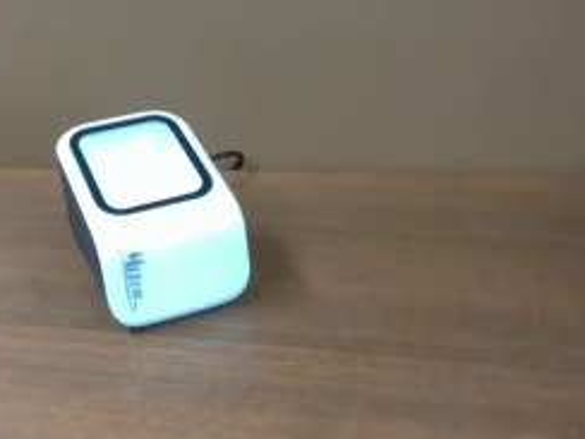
How much distance separates the camera from the surface at (195, 365)? Roughly 417 mm from the viewpoint.
Find the depth of the white barcode scanner at (154, 219). The white barcode scanner at (154, 219) sits about 436 mm away.
In this picture, how far from the camera is the surface at (413, 248)? Estimated at 528 mm.
Please compare the surface at (176, 370) and the surface at (480, 260) and say which is nearer to the camera. the surface at (176, 370)
